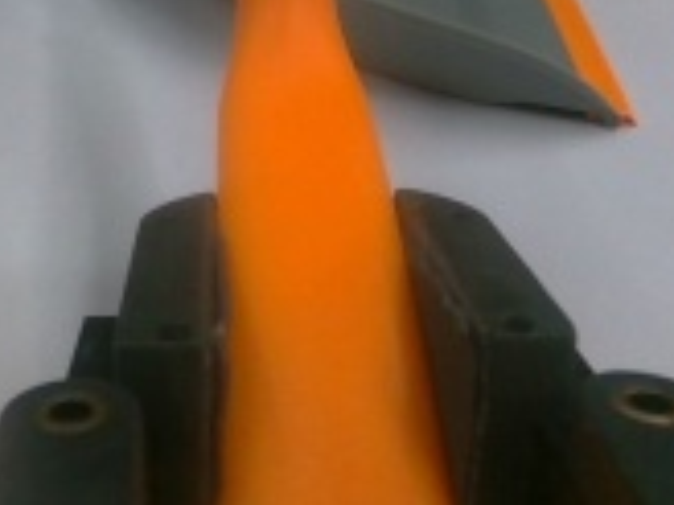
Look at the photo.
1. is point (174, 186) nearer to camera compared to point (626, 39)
Yes
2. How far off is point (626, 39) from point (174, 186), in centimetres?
About 16.1cm
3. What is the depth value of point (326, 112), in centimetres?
About 9.7cm
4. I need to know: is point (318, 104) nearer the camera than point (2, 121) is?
Yes
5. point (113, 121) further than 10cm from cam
Yes
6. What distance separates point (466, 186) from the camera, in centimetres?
About 22.3cm
